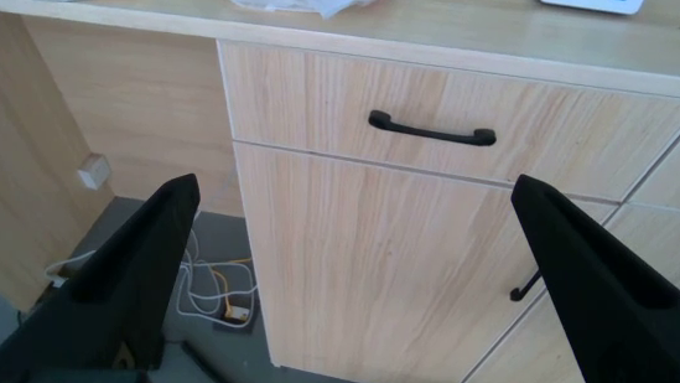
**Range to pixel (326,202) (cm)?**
51.4 centimeters

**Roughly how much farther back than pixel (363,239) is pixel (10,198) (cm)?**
43.3 centimeters

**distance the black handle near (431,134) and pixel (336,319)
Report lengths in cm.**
46.0 centimeters

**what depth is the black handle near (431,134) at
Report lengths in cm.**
39.1 centimeters

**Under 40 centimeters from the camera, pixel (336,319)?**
No

